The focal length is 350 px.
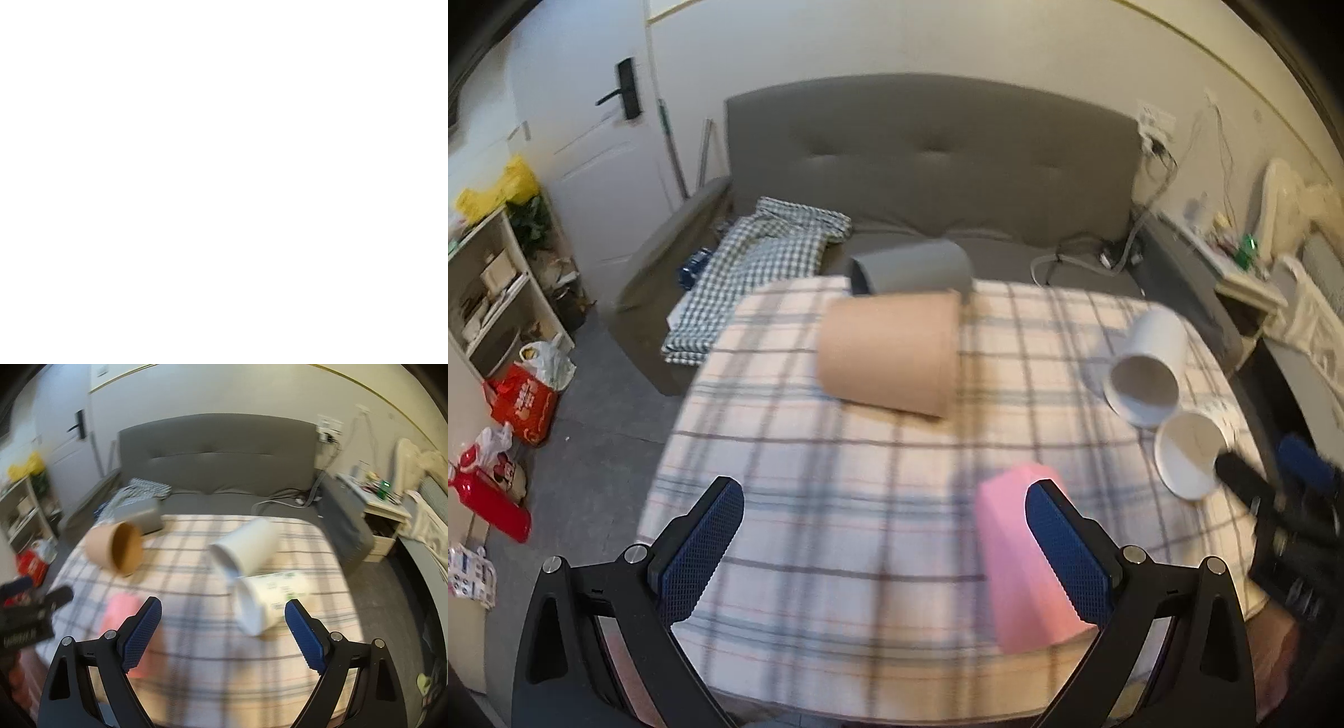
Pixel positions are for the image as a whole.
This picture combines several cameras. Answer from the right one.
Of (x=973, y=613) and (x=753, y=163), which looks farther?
(x=753, y=163)

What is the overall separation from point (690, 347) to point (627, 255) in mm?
1101

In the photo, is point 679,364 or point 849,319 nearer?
point 849,319

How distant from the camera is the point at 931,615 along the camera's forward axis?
16.4 centimetres

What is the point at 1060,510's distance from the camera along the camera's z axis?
0.279 ft

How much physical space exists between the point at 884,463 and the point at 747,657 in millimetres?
160

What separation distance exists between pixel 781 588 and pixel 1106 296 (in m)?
0.45

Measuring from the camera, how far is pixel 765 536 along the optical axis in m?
0.20

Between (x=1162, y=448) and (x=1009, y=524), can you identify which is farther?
(x=1162, y=448)

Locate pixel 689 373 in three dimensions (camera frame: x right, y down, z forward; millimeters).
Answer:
(-400, -23, 630)

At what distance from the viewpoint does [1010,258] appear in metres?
0.78

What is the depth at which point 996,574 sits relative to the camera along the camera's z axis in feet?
0.49

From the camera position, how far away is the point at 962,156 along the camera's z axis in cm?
71.3

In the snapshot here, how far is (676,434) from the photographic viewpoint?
246mm

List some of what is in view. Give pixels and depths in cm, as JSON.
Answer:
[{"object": "plaid-covered table", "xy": [840, 504], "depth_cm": 21.1}, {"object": "grey sofa", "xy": [929, 169], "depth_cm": 74.8}, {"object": "tan cup", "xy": [891, 353], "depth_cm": 20.4}, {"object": "pink cup", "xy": [1014, 560], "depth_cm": 14.4}, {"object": "grey cup", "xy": [912, 269], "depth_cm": 27.1}, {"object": "checked cloth", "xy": [762, 258], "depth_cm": 69.0}]

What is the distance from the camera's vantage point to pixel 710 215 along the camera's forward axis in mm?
797

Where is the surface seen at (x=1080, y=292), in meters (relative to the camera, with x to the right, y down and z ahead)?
(0.237, -0.109, 0.357)

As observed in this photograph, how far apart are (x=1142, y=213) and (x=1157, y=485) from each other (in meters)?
0.92
